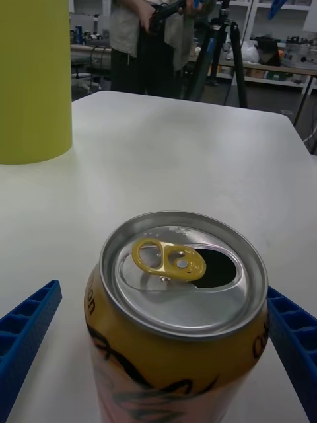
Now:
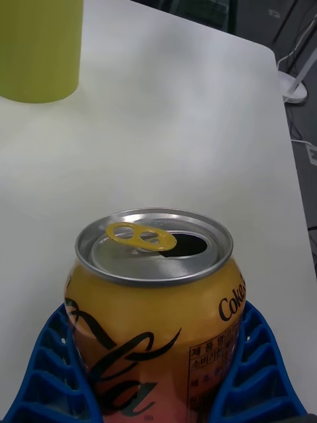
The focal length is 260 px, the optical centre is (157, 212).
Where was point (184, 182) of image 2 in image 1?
hidden
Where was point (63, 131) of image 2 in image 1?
[38, 186]
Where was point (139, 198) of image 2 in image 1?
hidden
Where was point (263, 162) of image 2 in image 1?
[293, 209]
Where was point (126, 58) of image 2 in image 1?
[128, 128]
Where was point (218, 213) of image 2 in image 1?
hidden
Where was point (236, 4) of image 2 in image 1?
[244, 95]
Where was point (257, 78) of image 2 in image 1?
[272, 135]
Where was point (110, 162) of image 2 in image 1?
[84, 215]
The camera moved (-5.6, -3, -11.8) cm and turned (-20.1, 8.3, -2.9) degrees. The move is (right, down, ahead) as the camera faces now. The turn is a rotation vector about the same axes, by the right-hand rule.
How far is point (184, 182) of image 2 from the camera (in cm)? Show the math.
In image 1: hidden, so can't triangulate
Depth ≈ 40.3 cm
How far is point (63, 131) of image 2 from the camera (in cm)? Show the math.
In image 1: (38, 186)
Lens distortion: small
Corrected for the turn = (38, 186) rotated by (20.1, -8.3, 2.9) degrees = (-25, 70)
Parallax in x = -25 - 63 = -88 px
Pixels from centre = -25 - 157 = -182 px
Depth = (focal length * move right - pixels from centre * move ahead) / parallax = (260 * (-5.6) - (-182) * (-11.8)) / (-88) = (-1456 - 2147.6) / (-88) = -3603.6 / (-88) = 40.9 cm
